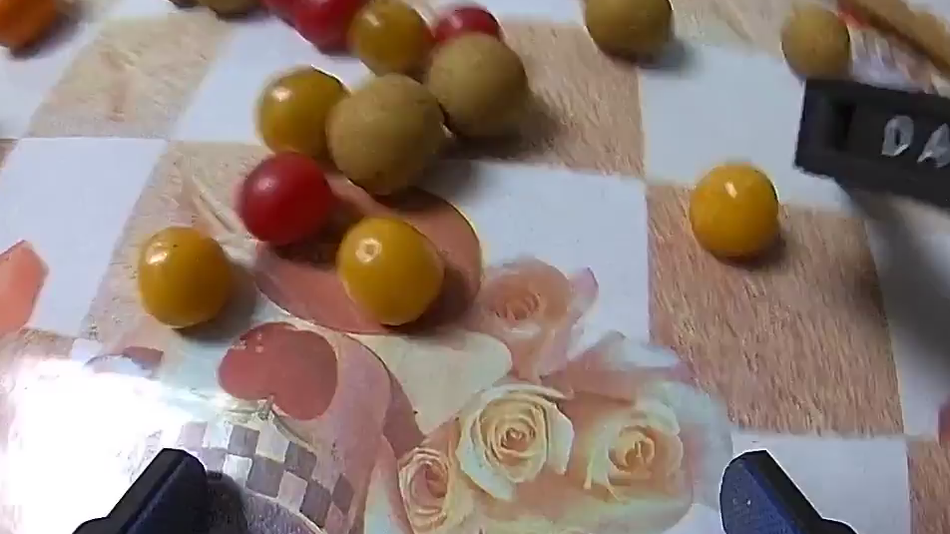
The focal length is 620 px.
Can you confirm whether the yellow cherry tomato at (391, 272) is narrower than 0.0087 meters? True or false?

false

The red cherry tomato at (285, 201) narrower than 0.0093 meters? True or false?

false

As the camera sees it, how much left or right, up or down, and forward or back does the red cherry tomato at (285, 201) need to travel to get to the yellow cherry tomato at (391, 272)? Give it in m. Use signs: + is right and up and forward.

(+0.023, -0.015, -0.009)

